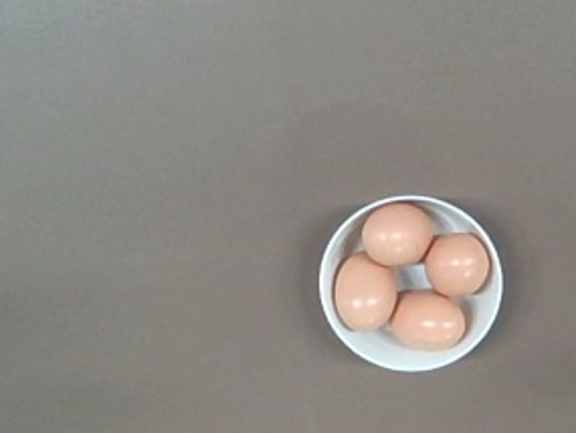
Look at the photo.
Panning which way, left or right, would carry the orange-brown egg at [429, 318] out of view before it ever reaches the centre? -> left
If a lidar swept both from the same distance, which of the orange-brown egg at [429, 318] or the bowl at [380, 349] would it hit with fewer beams? -> the orange-brown egg
Suppose the robot's fingers can barely span the orange-brown egg at [429, 318]. Would they span the bowl at [380, 349]? -> no
